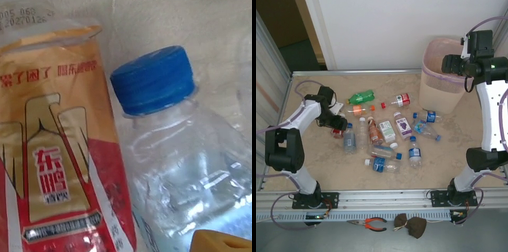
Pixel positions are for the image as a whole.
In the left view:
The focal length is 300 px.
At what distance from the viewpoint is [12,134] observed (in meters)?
0.090

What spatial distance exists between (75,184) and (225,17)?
0.115m

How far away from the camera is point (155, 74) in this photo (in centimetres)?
11.5

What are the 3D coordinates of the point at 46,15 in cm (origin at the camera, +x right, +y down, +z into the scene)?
(-2.6, -3.7, 9.8)

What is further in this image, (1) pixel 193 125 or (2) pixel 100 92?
(1) pixel 193 125

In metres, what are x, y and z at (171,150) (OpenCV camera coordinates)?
(0.018, 0.010, 0.125)

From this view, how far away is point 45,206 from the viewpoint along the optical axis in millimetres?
97

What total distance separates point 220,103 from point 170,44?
42mm

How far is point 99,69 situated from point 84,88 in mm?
12

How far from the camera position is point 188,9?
154 millimetres

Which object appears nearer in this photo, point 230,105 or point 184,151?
point 184,151

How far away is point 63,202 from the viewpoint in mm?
99

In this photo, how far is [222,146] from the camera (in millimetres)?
125

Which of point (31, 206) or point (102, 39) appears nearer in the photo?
point (31, 206)

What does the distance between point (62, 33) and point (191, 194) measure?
7.7 cm

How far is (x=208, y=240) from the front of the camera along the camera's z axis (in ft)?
0.279

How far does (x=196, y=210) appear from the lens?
122 mm
